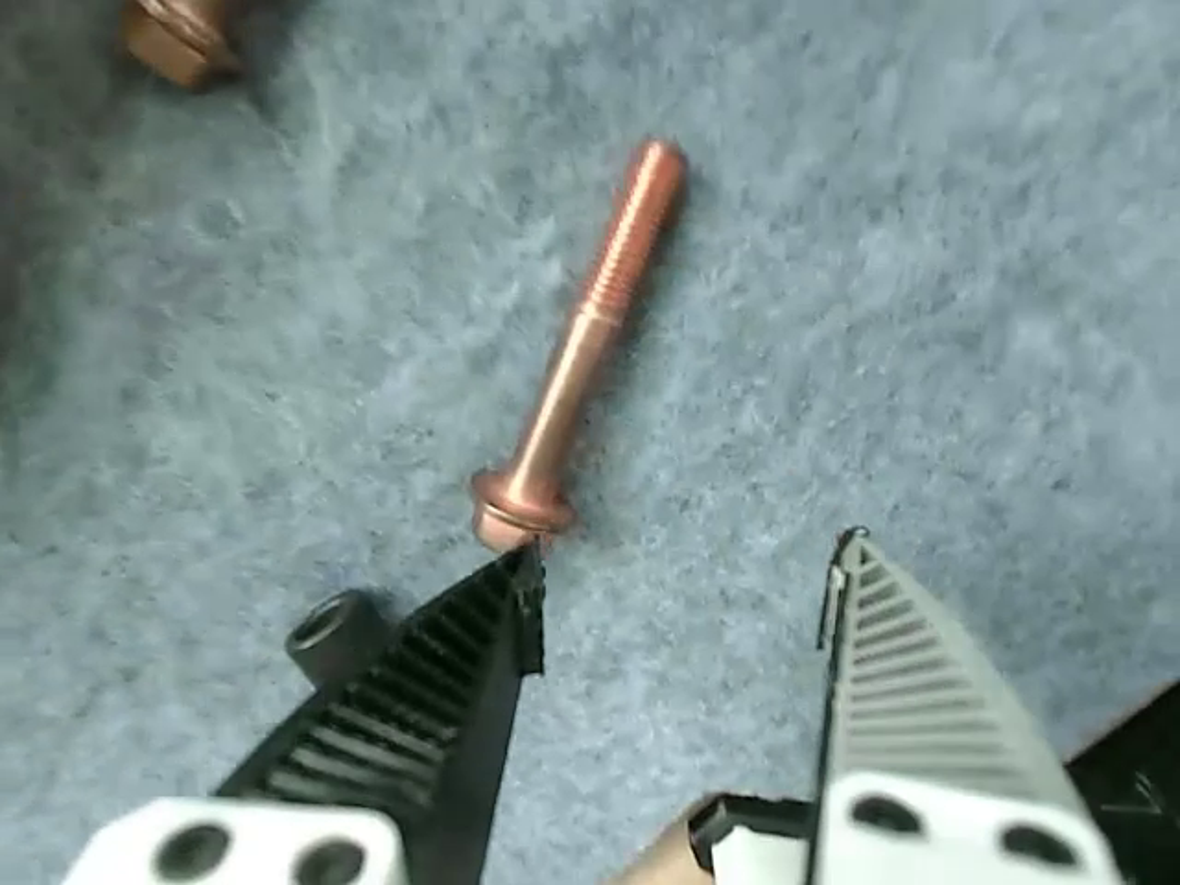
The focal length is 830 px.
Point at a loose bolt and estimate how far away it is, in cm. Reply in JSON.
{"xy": [574, 353], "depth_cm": 14.0}
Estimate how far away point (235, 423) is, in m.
0.157
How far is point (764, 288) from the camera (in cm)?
14.2
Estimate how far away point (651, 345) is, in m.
0.147
